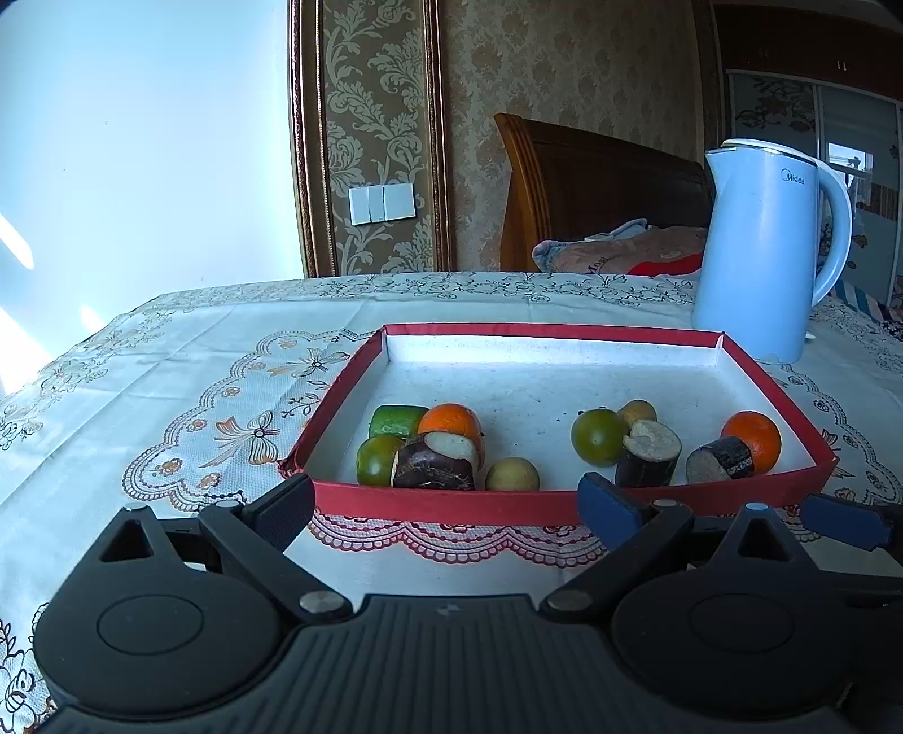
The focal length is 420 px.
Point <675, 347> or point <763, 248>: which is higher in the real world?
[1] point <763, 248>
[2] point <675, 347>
[1] point <763, 248>
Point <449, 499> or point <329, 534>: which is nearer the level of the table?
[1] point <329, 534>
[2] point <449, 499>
[1] point <329, 534>
